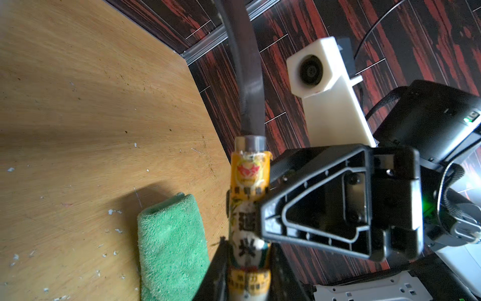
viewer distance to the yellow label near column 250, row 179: 7 cm
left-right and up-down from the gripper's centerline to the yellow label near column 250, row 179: 0 cm to the right; 5 cm up
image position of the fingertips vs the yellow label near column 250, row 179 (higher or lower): lower
